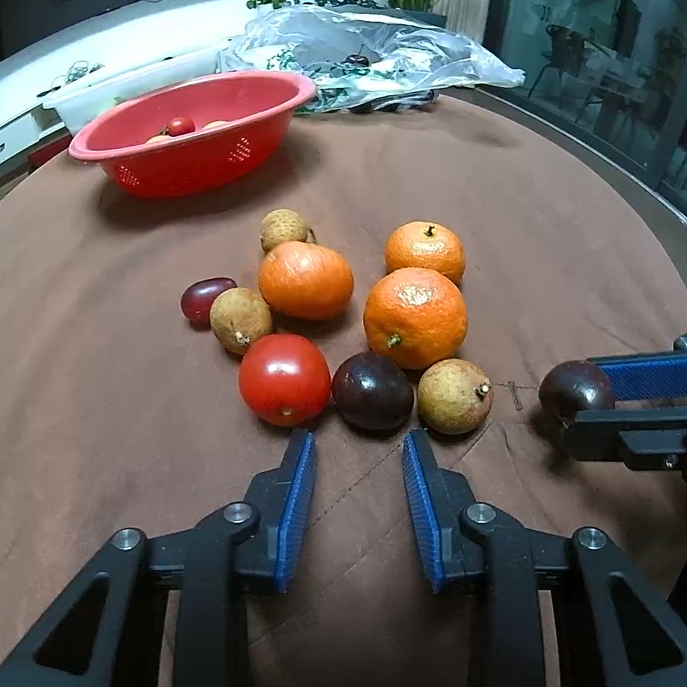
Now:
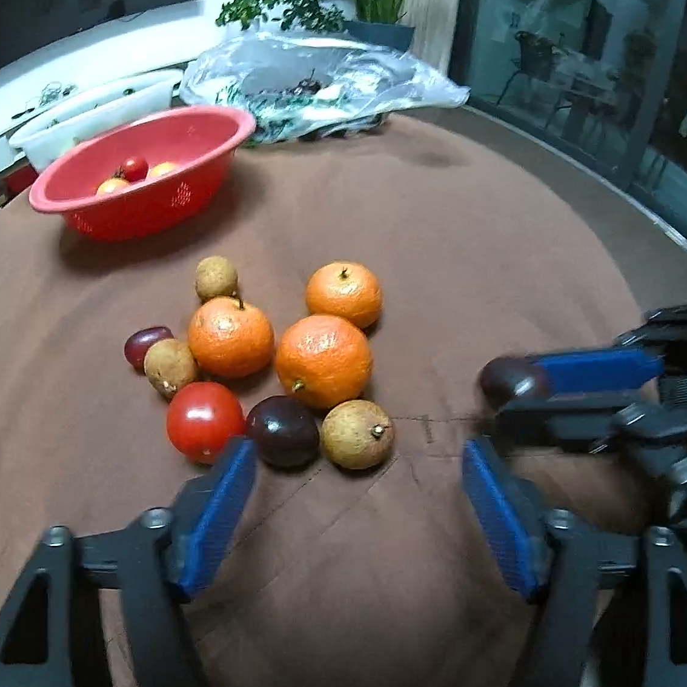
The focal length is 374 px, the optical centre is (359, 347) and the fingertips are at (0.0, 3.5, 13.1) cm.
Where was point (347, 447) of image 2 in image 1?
[451, 407]
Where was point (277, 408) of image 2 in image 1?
[368, 365]
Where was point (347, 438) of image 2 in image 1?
[452, 397]
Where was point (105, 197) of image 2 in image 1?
[158, 145]
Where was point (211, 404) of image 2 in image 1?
[297, 357]
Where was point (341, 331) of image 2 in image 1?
[442, 283]
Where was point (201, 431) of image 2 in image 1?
[284, 387]
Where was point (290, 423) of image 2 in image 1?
[384, 381]
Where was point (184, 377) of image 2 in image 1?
[259, 328]
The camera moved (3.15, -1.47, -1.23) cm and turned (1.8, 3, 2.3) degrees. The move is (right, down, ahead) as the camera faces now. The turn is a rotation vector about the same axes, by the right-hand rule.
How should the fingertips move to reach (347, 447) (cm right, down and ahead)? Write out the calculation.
Same point in image 1: (451, 407)
Lens distortion: small
Corrected for the turn = (451, 407) rotated by (-1.8, -3, -2.3) degrees = (433, 415)
Disparity in x = 433 - 347 = 86 px
Pixels from centre = 433 - 359 = 74 px
Depth = (focal length × move right - pixels from centre × move ahead) / disparity = (374 × 3.15 - 74 × (-1.23)) / 86 = (1178.1 - (-91.02)) / 86 = 1269.12 / 86 = 14.8 cm
Right of the camera = (x - centre x) × depth / focal length = (347 - 359) × 14.8 / 374 = -0.5 cm
Down from the camera = (y - centre y) × depth / focal length = (447 - 347) × 14.8 / 374 = 4.0 cm
From the fingertips = (right, down, depth) - fingertips = (-0.5, 4.0, 14.8) - (0.0, 3.5, 13.1) = (-0.5, 0.5, 1.7) cm
Between the fingers? no
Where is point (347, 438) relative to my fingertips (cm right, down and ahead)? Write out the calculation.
Same point in image 1: (452, 397)
Lens distortion: small
Corrected for the turn = (452, 397) rotated by (-1.8, -3, -2.3) degrees = (434, 405)
Disparity in x = 434 - 347 = 87 px
Pixels from centre = 434 - 359 = 75 px
Depth = (focal length × move right - pixels from centre × move ahead) / disparity = (374 × 3.15 - 75 × (-1.23)) / 87 = (1178.1 - (-92.25)) / 87 = 1270.35 / 87 = 14.6 cm
Right of the camera = (x - centre x) × depth / focal length = (347 - 359) × 14.6 / 374 = -0.5 cm
Down from the camera = (y - centre y) × depth / focal length = (438 - 347) × 14.6 / 374 = 3.6 cm
From the fingertips = (right, down, depth) - fingertips = (-0.5, 3.6, 14.6) - (0.0, 3.5, 13.1) = (-0.5, 0.1, 1.5) cm
Between the fingers? maybe
